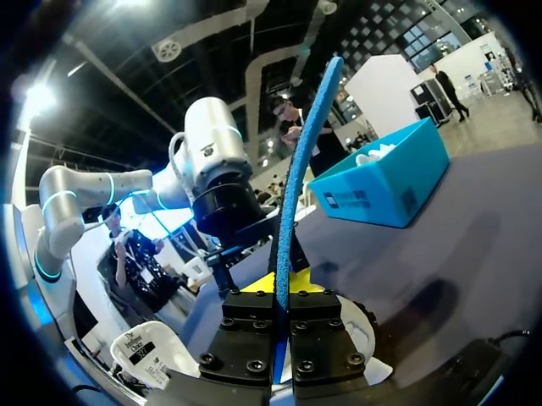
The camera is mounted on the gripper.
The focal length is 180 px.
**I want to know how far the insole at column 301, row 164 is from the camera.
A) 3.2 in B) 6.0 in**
A) 3.2 in

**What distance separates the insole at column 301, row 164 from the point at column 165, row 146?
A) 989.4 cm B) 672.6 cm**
B) 672.6 cm

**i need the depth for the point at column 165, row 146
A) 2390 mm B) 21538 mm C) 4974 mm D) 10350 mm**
C) 4974 mm

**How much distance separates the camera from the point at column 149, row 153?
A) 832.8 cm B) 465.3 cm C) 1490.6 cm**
B) 465.3 cm

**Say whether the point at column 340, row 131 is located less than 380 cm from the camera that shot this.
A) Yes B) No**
B) No

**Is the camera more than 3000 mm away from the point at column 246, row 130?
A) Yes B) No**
A) Yes

